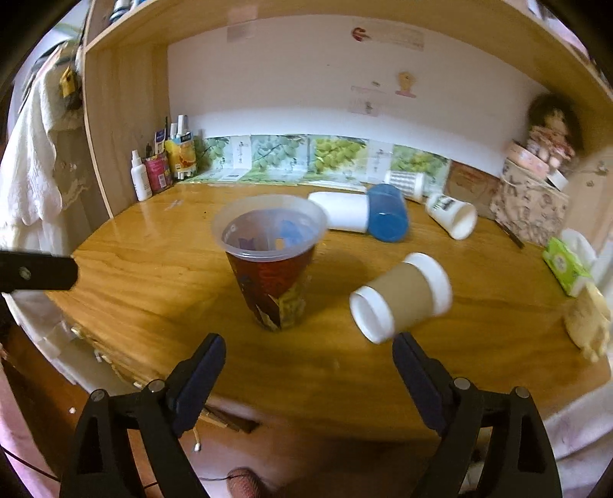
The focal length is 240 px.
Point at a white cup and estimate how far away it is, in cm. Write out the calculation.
Location: (339, 217)
Edge pixels: (337, 230), (339, 192)
Span in the image = sqrt((339 - 337)^2 + (230 - 192)^2) = 38 px
True span ≈ 5.7 cm
Distance = focal length * true span / span in the image = 240 * 5.7 / 38 = 36.0 cm
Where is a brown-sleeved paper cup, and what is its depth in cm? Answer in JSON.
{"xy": [402, 297], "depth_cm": 19.8}
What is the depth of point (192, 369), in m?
0.08
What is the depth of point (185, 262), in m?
0.30
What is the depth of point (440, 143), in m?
0.44
